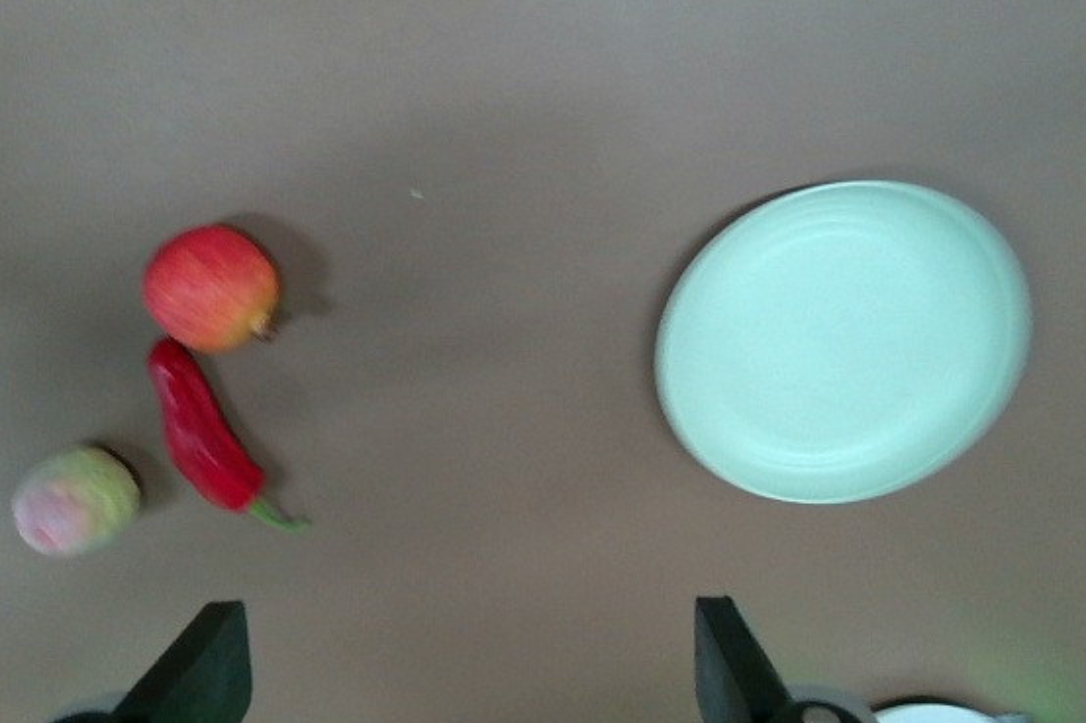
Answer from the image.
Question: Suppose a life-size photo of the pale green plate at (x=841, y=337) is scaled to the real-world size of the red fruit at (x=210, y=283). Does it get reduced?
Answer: Yes.

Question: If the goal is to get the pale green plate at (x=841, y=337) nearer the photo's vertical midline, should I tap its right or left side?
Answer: Right.

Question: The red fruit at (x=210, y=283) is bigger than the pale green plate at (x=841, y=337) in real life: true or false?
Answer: False.

